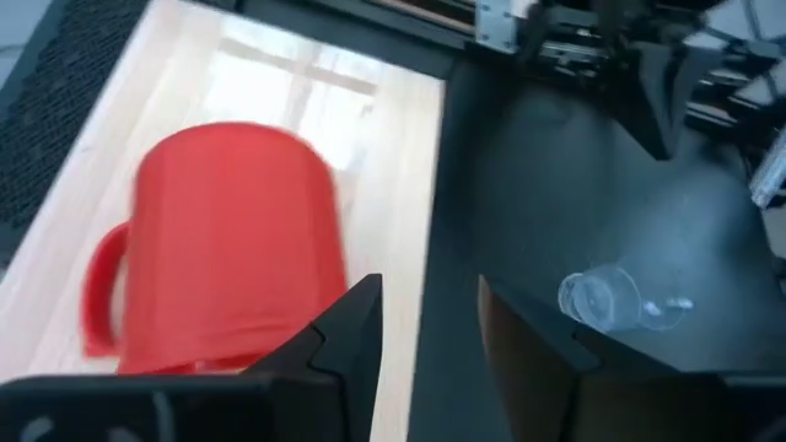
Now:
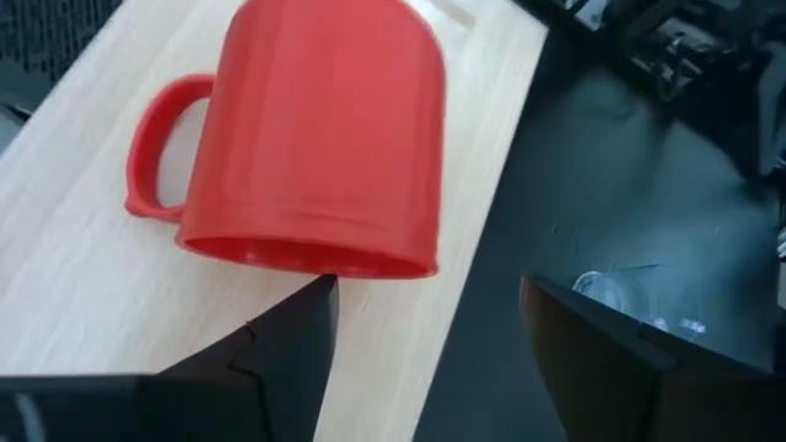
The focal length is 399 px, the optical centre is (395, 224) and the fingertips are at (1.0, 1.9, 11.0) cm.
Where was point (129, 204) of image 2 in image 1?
[86, 351]
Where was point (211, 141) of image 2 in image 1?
[132, 289]
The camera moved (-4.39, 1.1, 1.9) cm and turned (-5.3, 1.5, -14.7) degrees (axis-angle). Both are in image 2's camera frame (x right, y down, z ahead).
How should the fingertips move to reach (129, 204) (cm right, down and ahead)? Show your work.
In image 1: (86, 351)
Lens distortion: small
Corrected for the turn = (86, 351) rotated by (5.3, -1.5, 14.7) degrees = (56, 231)
Disparity in x = 56 − 129 = -73 px
Pixels from centre = 56 − 395 = -339 px
Depth = (focal length × move right − pixels from centre × move ahead) / disparity = (399 × (-4.39) − (-339) × 1.9) / (-73) = (-1751.61 − (-644.1)) / (-73) = -1107.51 / (-73) = 15.2 cm
Right of the camera ≈ -10.3 cm
Down from the camera ≈ -0.8 cm
Offset = (right, down, depth) − fingertips = (-10.3, -0.8, 15.2) − (1.0, 1.9, 11.0) = (-11.3, -2.7, 4.2) cm
Is that point where the fingertips would close? no
